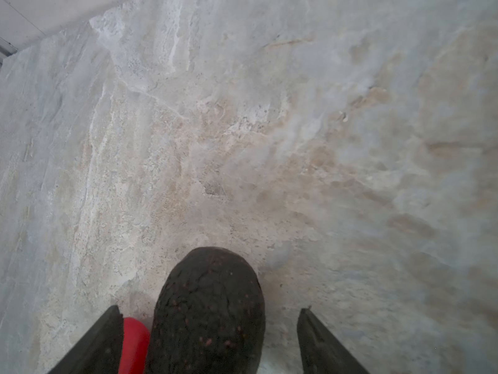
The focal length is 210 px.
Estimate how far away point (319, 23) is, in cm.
13.3
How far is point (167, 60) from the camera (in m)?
0.18
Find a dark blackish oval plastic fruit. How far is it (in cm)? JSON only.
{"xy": [208, 329], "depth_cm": 8.0}
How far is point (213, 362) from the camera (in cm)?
7.6
